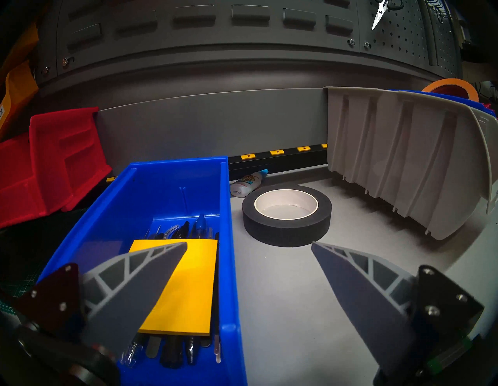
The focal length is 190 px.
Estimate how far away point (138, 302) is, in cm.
6.9
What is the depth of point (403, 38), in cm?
27.7
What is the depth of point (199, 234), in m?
0.183
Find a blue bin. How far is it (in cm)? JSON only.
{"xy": [165, 193], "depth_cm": 20.6}
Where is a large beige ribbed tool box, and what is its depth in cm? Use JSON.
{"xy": [421, 152], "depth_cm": 14.9}
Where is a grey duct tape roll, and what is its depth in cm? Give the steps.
Pixel: (286, 215)
Endpoints: (242, 211), (330, 219)
Size in pixels = √((330 − 242)² + (219 − 211)²) = 88 px
Real size ≈ 10.0 cm
Distance from the camera = focal length × real size / size in pixels = 190 × 10.0 / 88 = 21.6 cm
